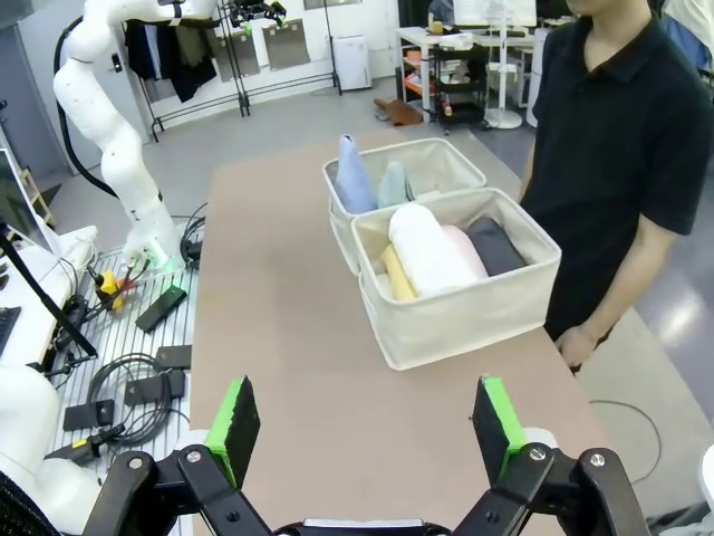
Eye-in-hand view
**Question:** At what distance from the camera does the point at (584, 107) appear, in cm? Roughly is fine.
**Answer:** 57 cm

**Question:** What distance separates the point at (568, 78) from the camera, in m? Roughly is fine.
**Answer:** 0.59 m

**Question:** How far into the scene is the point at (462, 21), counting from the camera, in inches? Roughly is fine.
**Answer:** 110 in

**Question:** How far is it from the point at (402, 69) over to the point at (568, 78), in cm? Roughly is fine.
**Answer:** 324 cm

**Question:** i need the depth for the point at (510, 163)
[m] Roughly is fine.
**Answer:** 2.70 m

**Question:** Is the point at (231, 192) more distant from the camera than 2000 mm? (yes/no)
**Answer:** no

